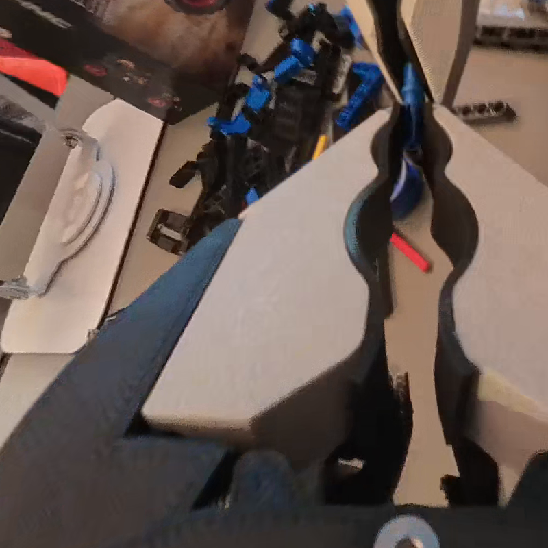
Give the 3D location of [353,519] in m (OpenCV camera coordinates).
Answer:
(0.008, 0.022, 0.057)

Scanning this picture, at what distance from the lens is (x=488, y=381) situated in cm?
6.7

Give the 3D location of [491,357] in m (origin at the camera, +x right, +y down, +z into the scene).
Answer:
(0.028, 0.011, 0.069)

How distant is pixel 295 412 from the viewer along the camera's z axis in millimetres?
72

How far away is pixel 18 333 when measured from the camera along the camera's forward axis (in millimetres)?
521

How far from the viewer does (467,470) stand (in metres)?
0.191

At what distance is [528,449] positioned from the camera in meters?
0.065

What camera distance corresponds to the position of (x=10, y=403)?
1.630 ft

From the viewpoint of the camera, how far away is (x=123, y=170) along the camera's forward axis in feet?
1.566

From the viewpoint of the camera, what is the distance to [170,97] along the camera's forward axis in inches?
16.10

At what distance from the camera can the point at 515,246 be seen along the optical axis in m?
0.083

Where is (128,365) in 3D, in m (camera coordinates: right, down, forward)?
(-0.017, 0.010, 0.080)
